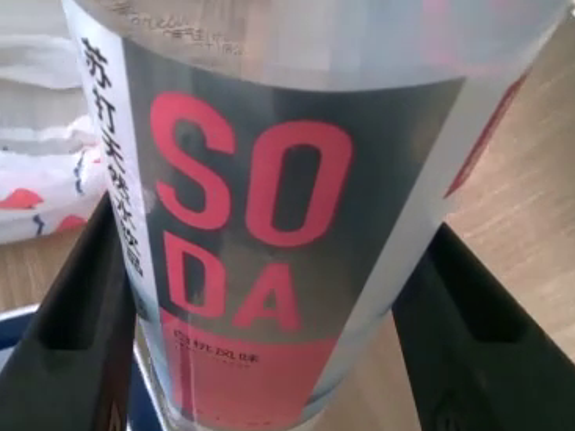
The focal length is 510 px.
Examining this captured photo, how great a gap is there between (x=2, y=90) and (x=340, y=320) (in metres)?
0.29

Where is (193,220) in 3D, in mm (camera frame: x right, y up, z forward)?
(-12, -1, 66)

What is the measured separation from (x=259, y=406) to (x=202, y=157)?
69mm

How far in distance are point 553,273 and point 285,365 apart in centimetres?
36.0

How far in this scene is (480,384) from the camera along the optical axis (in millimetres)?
78

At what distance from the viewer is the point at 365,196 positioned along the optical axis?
0.06m

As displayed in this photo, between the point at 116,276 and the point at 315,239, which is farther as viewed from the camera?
the point at 116,276

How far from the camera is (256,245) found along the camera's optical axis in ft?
0.22

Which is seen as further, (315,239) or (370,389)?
(370,389)

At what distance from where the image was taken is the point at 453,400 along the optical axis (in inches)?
3.40

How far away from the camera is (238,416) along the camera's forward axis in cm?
11.3

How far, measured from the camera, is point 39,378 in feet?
0.22

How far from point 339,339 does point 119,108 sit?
57 mm

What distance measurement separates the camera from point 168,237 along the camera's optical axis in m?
0.07

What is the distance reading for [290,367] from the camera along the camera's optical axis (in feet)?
0.31

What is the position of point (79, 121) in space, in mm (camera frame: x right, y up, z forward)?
(-138, 63, 325)

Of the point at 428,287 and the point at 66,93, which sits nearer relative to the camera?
the point at 428,287
